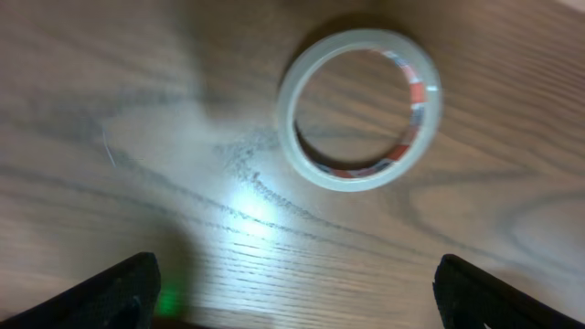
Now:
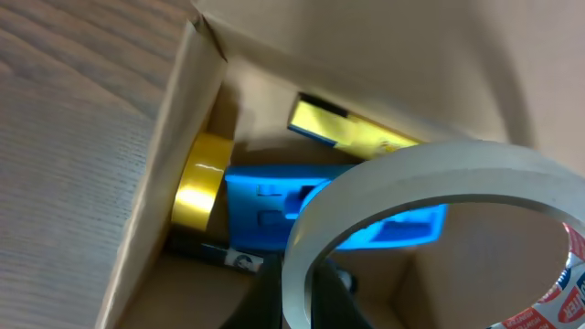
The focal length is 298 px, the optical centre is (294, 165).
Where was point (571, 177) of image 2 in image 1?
moved
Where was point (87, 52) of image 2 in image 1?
out of view
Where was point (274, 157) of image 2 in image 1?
out of view
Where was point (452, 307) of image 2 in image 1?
out of view
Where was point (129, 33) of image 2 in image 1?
out of view
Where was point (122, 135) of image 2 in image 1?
out of view
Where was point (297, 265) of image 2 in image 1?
moved
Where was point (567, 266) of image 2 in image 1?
moved
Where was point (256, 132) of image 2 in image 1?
out of view
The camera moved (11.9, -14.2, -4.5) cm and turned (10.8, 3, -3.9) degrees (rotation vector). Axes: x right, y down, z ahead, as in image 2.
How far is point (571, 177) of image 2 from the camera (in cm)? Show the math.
Match in image 1: it moved, so can't triangulate
Estimated depth ≈ 6.5 cm
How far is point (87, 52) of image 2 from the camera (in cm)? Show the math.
Match in image 1: out of view, so can't triangulate
Estimated depth ≈ 17.0 cm
